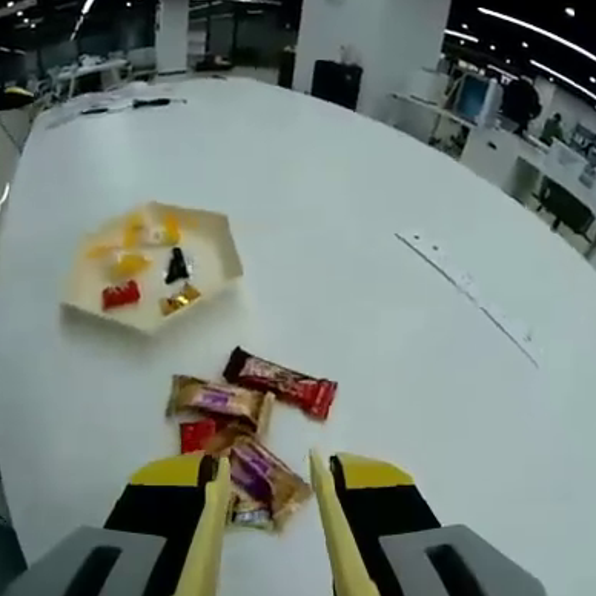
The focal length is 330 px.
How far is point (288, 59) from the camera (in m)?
2.744
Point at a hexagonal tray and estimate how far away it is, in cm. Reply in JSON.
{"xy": [206, 245], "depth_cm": 39.7}
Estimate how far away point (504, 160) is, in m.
1.590
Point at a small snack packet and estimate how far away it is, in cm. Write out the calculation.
Pixel: (246, 369)
Edge pixels: (227, 365), (331, 402)
Span in the image = sqrt((331 - 227)^2 + (402 - 365)^2) = 110 px
True span ≈ 9.5 cm
Depth = focal length * true span / span in the image = 330 * 9.5 / 110 = 28.5 cm
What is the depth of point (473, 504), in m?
0.208
